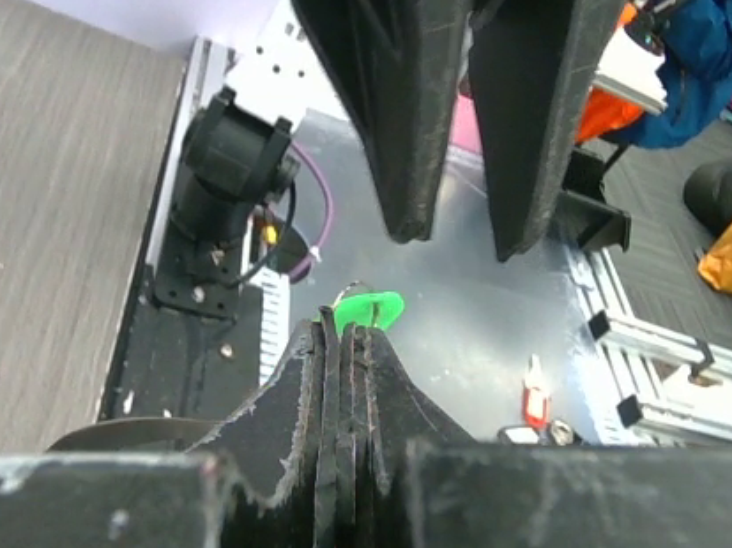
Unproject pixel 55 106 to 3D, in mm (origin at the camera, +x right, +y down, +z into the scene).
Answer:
(-290, -156, 637)

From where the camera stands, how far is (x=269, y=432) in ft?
0.28

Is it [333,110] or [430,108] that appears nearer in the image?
[430,108]

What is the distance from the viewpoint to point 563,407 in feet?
2.30

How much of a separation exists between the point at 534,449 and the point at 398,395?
0.07m

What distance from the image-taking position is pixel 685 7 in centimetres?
132.4

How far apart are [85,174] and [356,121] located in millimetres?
504

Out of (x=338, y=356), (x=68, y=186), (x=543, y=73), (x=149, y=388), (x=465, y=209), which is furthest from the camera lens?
(x=465, y=209)

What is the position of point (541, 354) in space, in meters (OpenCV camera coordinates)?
(0.186, 0.085, 0.741)

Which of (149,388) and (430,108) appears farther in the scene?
(149,388)

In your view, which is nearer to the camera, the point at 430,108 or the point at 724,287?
the point at 430,108

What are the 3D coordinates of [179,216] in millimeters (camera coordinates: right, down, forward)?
(-158, -49, 585)

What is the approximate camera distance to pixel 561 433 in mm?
670

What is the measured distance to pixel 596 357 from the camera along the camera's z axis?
782 mm

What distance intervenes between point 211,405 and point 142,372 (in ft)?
0.18

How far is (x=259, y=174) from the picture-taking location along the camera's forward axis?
516mm

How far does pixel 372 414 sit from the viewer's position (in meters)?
0.09

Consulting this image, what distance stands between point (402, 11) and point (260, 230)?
1.729 feet

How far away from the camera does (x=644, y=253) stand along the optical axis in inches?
108.65

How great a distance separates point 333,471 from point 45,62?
0.70m

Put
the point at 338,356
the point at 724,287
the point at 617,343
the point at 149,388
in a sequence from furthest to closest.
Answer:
the point at 724,287
the point at 617,343
the point at 149,388
the point at 338,356

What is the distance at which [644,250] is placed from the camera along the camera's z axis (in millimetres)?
2783

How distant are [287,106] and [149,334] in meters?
0.20
